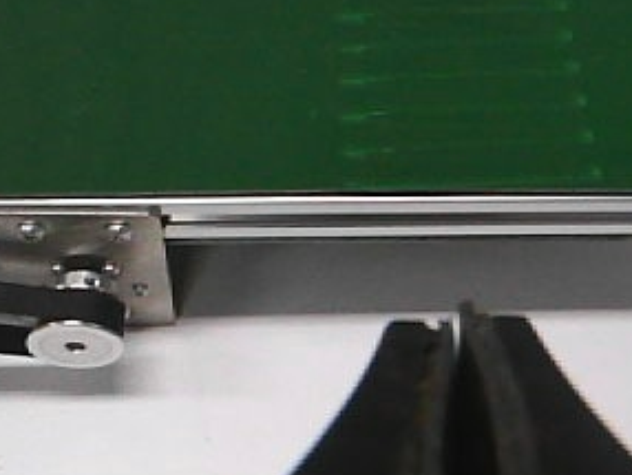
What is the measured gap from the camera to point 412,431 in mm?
95

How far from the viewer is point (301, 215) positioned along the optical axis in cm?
32.6

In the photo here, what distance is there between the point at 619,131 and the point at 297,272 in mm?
125

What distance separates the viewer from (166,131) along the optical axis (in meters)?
0.34

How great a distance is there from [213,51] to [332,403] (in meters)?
0.12

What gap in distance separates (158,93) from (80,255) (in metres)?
0.05

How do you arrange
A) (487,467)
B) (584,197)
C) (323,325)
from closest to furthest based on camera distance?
1. (487,467)
2. (584,197)
3. (323,325)

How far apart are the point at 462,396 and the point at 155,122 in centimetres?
24.1

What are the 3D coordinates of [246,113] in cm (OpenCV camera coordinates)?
(-2.2, -3.8, 33.9)

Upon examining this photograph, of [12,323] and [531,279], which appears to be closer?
[12,323]

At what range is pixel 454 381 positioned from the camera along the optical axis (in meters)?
0.11

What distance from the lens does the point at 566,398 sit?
0.10 meters

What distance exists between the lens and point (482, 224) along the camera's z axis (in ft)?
1.08

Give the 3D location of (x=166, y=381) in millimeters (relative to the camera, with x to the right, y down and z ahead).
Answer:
(-48, 46, 368)

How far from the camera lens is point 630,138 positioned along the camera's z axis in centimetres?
33.2

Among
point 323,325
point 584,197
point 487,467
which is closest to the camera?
point 487,467

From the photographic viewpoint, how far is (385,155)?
330 millimetres

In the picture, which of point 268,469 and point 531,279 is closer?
point 268,469

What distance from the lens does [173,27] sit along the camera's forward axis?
0.36m

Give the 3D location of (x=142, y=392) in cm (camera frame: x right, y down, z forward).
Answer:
(-5.5, 4.9, 36.7)

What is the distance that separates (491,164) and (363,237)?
0.05 m

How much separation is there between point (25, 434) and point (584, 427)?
0.29 meters
